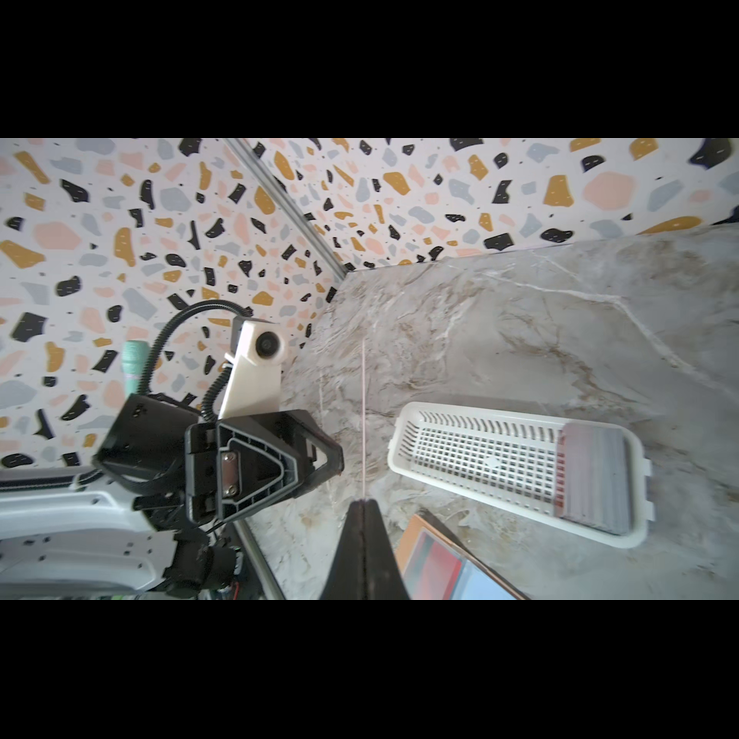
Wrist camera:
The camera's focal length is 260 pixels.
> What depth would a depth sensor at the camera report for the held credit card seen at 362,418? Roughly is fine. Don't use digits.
Five hundred twenty millimetres.
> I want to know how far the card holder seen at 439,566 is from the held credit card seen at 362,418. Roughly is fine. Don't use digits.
Two hundred sixty-one millimetres.
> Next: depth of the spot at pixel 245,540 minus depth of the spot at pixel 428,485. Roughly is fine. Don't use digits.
One hundred forty-seven millimetres.
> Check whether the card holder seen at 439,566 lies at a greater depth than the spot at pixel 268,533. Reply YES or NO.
NO.
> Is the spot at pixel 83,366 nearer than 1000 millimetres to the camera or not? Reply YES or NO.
YES.
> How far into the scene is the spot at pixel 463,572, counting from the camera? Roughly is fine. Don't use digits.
Two hundred ninety-nine millimetres.
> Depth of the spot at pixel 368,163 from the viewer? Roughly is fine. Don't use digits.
Five hundred forty-three millimetres.
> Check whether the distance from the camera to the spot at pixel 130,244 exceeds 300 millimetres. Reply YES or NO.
YES.
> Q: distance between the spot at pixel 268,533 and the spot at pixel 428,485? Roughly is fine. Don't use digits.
Three hundred fifty-one millimetres.
